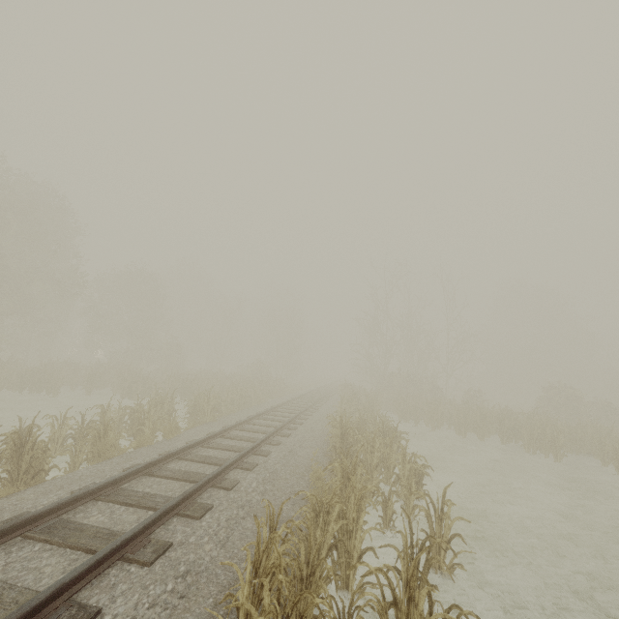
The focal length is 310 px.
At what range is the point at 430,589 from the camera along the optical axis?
10.4 feet

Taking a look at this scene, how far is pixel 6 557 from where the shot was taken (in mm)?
3814

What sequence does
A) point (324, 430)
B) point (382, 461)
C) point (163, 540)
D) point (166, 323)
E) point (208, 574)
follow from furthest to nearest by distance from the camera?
point (166, 323) → point (324, 430) → point (382, 461) → point (163, 540) → point (208, 574)

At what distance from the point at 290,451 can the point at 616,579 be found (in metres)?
7.66

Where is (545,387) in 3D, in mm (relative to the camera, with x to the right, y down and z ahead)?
(18488, 6112, 24297)

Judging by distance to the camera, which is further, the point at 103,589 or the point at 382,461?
the point at 382,461

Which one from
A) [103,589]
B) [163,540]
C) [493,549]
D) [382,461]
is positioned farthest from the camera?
[382,461]

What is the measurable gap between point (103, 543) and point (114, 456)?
4724 millimetres

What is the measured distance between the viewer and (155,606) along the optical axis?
338 cm

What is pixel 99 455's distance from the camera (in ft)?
27.2

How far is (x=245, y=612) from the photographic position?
9.93 ft

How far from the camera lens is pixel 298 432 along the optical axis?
470 inches

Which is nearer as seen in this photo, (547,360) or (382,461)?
(382,461)

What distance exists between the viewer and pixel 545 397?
25.6 meters

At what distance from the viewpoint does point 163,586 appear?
3.64 metres

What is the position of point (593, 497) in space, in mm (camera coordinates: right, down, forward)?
(9652, 6396, 10523)

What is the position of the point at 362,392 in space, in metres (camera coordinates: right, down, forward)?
(3.99, 6.26, 23.44)

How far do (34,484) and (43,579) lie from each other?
13.8ft

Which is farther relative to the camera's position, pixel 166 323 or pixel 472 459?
pixel 166 323

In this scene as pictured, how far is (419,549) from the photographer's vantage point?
14.6ft

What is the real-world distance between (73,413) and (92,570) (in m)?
15.6
